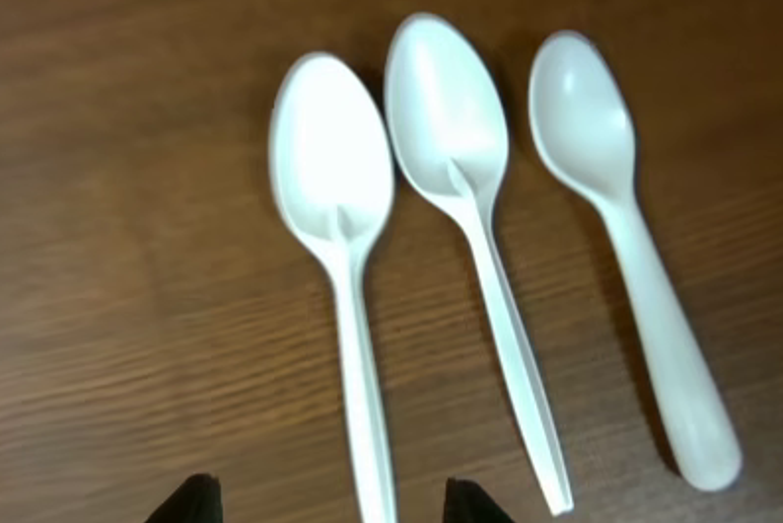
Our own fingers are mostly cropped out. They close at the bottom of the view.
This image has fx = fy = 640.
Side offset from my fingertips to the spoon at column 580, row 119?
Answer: right 0.081m
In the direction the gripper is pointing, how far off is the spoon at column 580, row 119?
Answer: approximately 0.139m
